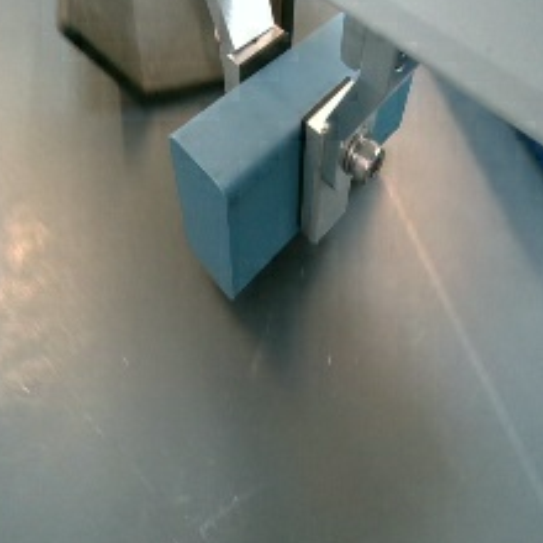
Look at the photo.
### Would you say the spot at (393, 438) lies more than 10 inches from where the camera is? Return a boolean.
false

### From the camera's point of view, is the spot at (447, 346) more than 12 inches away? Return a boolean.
false

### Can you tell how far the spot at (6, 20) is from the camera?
9 inches

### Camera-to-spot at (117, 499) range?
4 inches

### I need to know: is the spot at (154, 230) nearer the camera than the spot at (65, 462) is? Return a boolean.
false

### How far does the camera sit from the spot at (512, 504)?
5 inches

